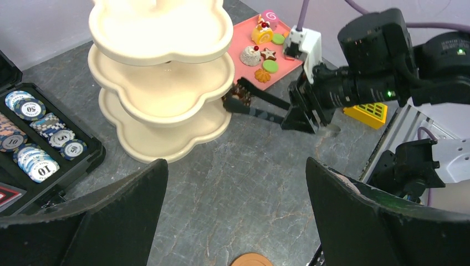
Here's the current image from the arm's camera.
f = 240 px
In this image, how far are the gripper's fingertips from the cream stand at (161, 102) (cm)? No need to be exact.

My estimate: 28 centimeters.

